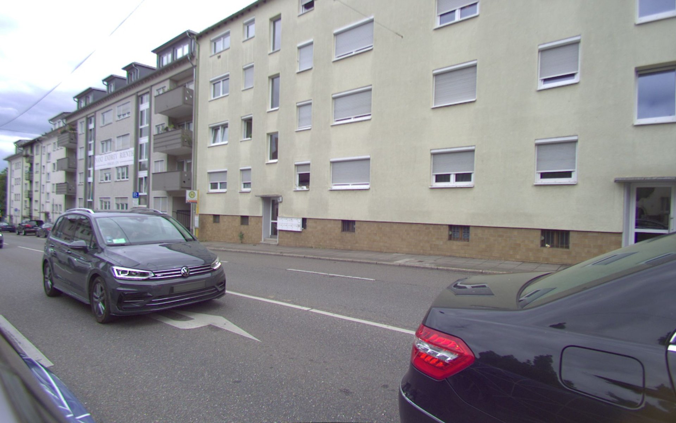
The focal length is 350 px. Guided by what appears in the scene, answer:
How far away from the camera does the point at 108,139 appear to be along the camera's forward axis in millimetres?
33953

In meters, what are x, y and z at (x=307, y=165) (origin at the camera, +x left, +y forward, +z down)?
(1.27, 17.33, -2.15)

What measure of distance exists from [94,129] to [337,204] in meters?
33.9

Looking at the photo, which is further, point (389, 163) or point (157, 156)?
point (157, 156)

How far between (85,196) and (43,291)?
37.7 metres

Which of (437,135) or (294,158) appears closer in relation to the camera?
(437,135)

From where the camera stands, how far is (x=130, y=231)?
25.2 ft

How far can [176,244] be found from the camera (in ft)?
19.2

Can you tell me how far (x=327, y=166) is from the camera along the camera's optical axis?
16313 millimetres

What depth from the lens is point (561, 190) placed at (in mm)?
10547

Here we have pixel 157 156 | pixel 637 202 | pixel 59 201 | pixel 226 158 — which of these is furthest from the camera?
pixel 59 201

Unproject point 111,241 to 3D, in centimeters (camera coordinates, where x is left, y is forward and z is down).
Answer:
(344, 547, 48)

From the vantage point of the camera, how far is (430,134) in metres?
13.2

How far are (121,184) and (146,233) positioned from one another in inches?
1155

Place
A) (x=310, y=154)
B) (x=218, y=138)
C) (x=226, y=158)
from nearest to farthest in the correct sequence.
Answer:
(x=310, y=154) → (x=226, y=158) → (x=218, y=138)

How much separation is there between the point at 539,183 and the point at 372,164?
620cm

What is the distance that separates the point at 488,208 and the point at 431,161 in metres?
2.67

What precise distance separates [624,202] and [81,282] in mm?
12636

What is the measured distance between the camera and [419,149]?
1342 centimetres

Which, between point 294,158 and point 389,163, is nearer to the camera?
point 389,163

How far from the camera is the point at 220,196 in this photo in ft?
71.4

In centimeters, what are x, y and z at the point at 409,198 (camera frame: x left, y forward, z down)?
(-298, 1368, -42)

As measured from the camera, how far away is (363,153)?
49.4 feet
